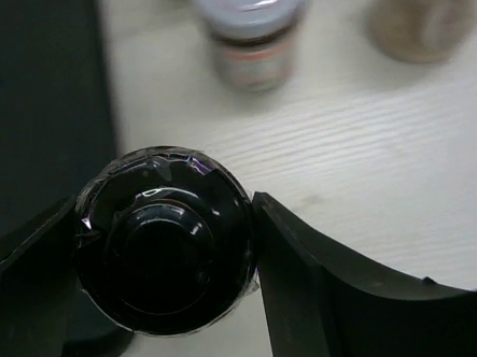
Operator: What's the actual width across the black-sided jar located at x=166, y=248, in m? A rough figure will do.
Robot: 0.05 m or so.
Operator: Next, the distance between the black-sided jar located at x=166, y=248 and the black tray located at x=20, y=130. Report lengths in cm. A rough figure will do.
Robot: I get 25 cm.
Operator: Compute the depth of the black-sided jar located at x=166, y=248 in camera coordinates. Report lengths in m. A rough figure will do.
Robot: About 0.11 m from the camera.
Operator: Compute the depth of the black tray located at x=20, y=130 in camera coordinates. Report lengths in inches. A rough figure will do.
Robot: Roughly 13 in from the viewpoint.
